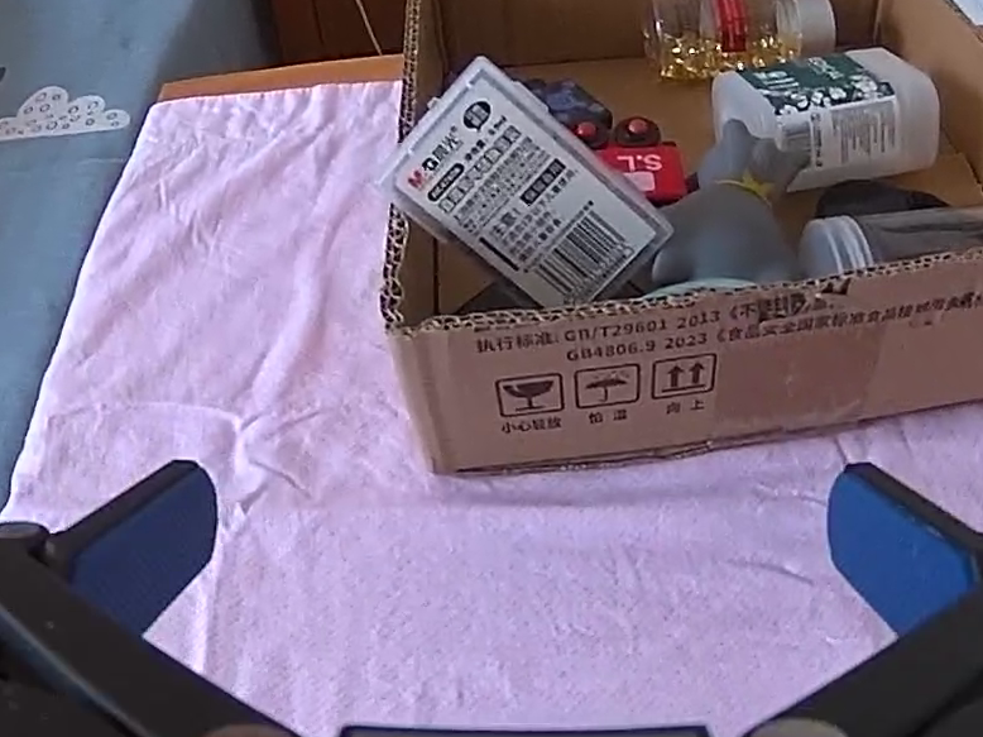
**Question:** What gripper opening do I need for the white barcode label? Give it in centimetres.
**Answer:** 5.1

**Question:** depth from camera for the brown cardboard box
Give it in centimetres.
**Answer:** 29.3

**Question:** What's the end-to-end length of the white barcode label? Give it in centimetres.
**Answer:** 8.6

